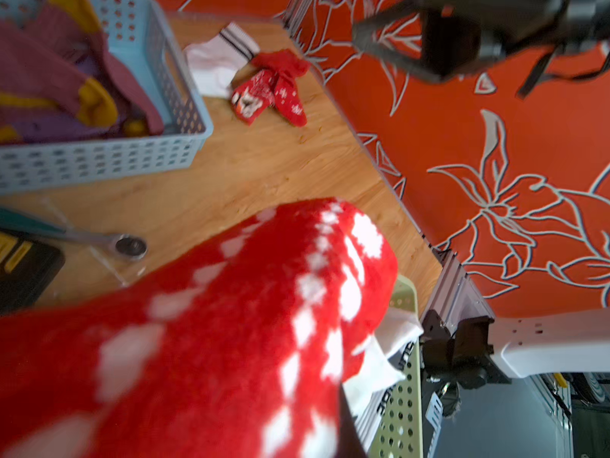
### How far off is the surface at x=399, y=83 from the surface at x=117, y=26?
~54.6 centimeters.

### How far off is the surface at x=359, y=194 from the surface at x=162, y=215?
~38.4 centimeters.

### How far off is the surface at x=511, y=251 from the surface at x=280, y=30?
~75.8 centimeters.

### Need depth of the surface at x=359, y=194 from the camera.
~56.3 centimeters.

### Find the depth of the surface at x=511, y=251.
~59.8 centimeters.

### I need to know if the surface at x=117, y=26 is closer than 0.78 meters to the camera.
Yep.

